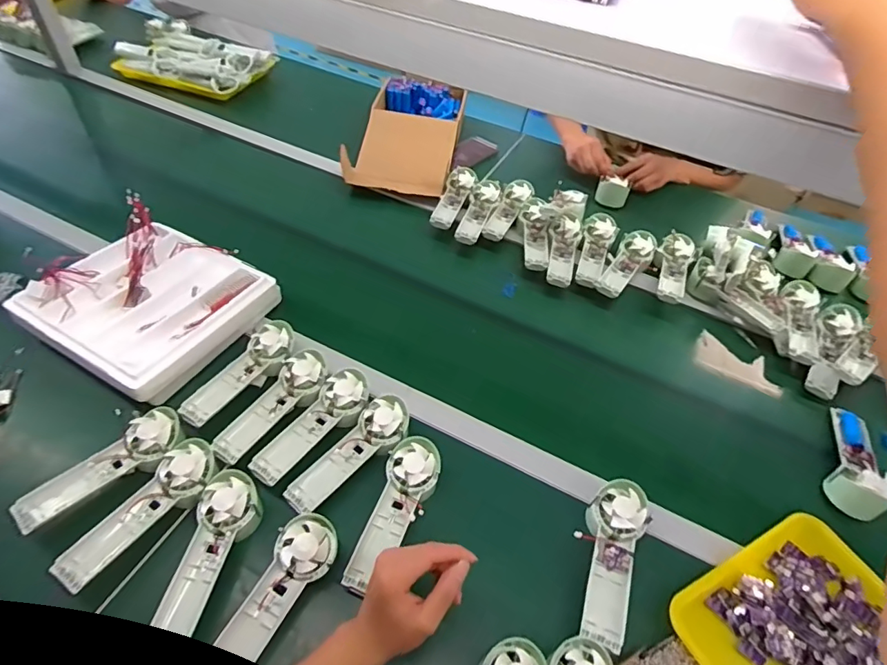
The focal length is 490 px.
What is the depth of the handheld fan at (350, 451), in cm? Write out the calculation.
Edge pixels: (403, 402), (295, 511)
True size ≈ 18.7 cm
Size in pixels = √((403 − 295)² + (511 − 402)²) = 153 px
Depth = focal length × true size / size in pixels = 490 × 18.7 / 153 = 59.9 cm
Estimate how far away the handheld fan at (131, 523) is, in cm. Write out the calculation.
Edge pixels: (65, 588), (210, 448)
True size ≈ 22.0 cm
Size in pixels = √((210 − 65)² + (588 − 448)²) = 202 px
Depth = focal length × true size / size in pixels = 490 × 22.0 / 202 = 53.4 cm
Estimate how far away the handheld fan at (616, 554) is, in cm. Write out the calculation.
Edge pixels: (625, 479), (591, 640)
True size ≈ 18.2 cm
Size in pixels = √((625 − 591)² + (640 − 479)²) = 165 px
Depth = focal length × true size / size in pixels = 490 × 18.2 / 165 = 54.0 cm
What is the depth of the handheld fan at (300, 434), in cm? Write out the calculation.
Edge pixels: (363, 376), (263, 483)
True size ≈ 18.5 cm
Size in pixels = √((363 − 263)² + (483 − 376)²) = 146 px
Depth = focal length × true size / size in pixels = 490 × 18.5 / 146 = 62.1 cm
